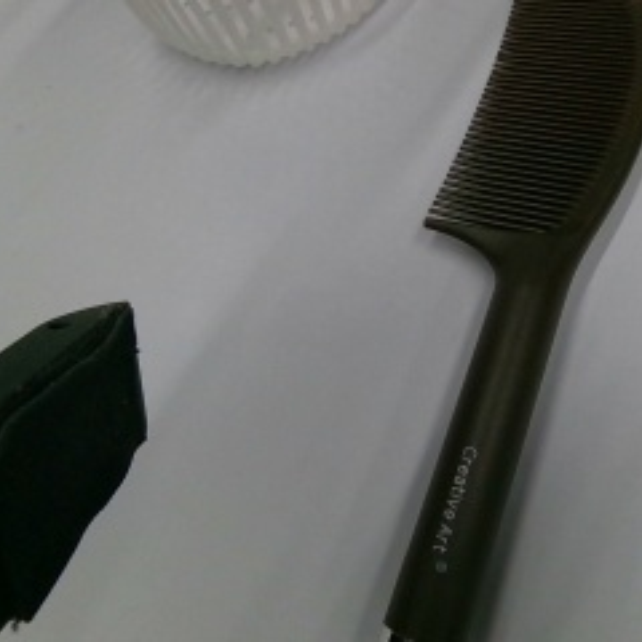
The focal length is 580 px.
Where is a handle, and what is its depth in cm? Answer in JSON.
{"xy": [474, 474], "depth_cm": 13.3}
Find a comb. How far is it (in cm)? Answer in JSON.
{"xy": [563, 113], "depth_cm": 17.1}
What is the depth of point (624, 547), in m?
0.14
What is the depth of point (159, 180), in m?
0.20
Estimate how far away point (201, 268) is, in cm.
18.2
